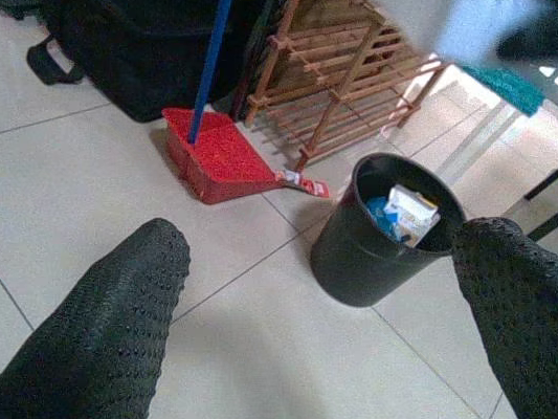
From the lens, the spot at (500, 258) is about 81 millimetres away.
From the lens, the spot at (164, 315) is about 87 millimetres away.
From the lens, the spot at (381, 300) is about 929 millimetres away.
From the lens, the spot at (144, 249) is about 80 millimetres away.
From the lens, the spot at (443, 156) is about 1375 millimetres away.
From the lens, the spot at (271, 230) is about 935 millimetres away.
